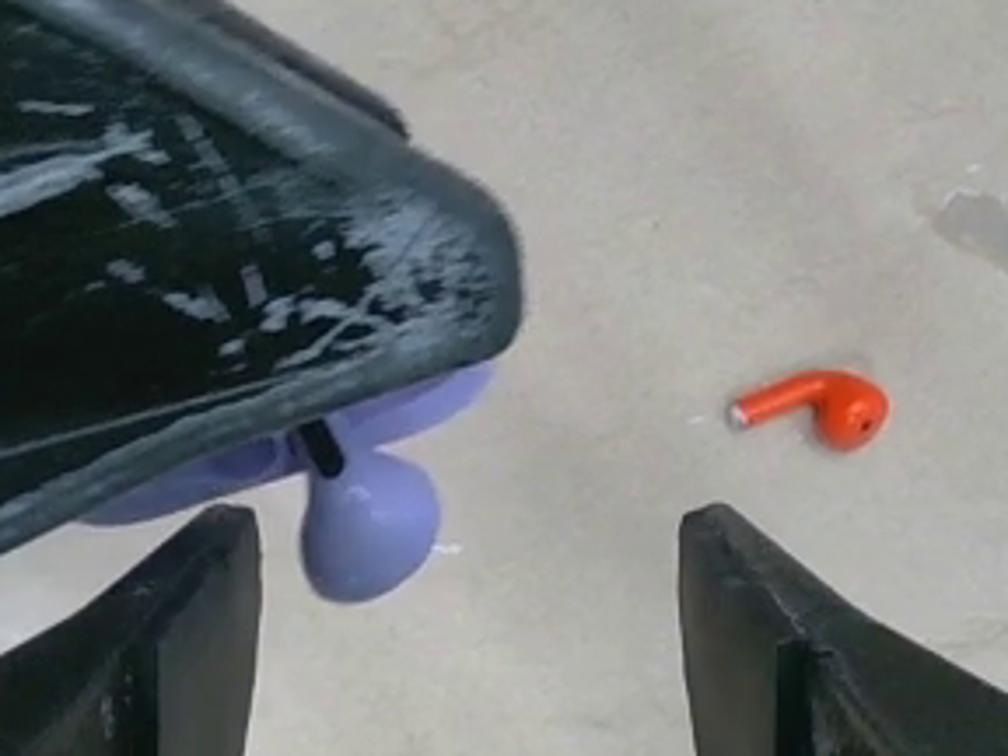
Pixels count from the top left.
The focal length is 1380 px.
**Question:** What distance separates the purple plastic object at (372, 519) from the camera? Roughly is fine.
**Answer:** 132mm

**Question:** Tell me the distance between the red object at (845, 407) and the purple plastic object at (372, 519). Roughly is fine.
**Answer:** 176mm

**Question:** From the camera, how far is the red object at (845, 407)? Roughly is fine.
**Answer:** 285mm

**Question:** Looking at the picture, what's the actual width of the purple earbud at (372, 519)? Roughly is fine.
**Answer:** 13mm

